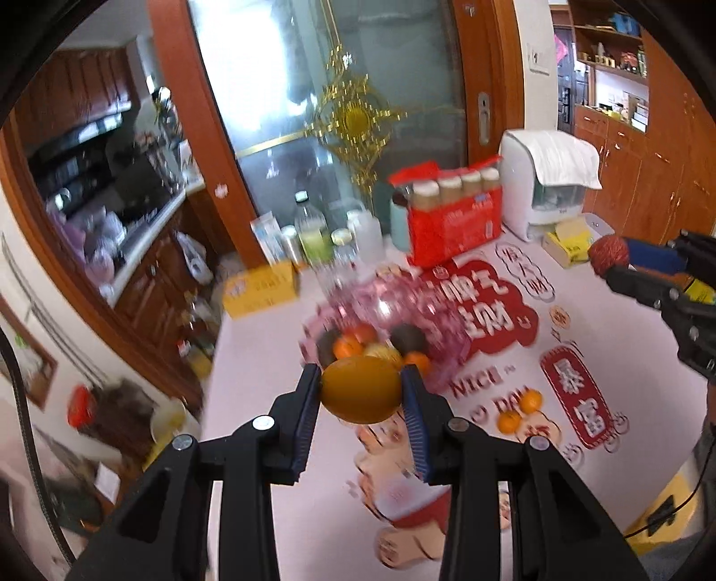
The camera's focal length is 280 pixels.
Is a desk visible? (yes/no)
Yes
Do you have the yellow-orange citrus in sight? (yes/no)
Yes
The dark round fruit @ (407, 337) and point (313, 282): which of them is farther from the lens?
point (313, 282)
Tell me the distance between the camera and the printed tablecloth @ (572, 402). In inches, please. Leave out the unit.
13.4
